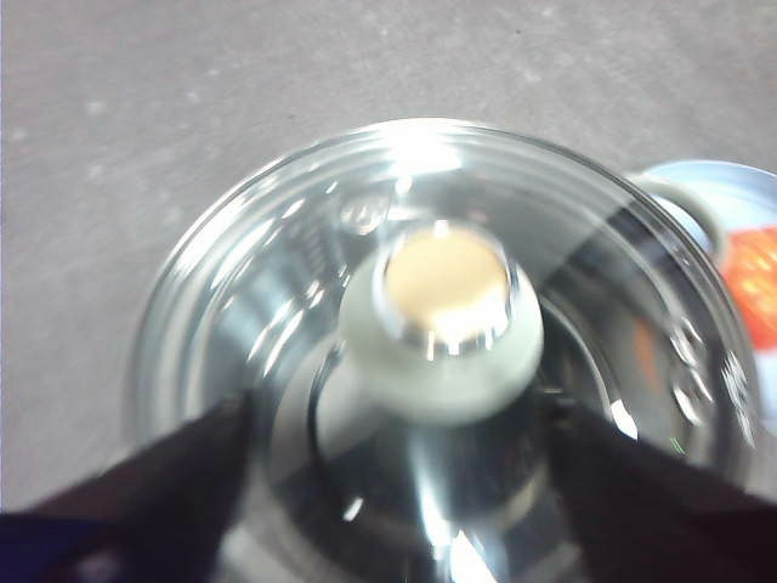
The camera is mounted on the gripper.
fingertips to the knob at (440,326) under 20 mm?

No.

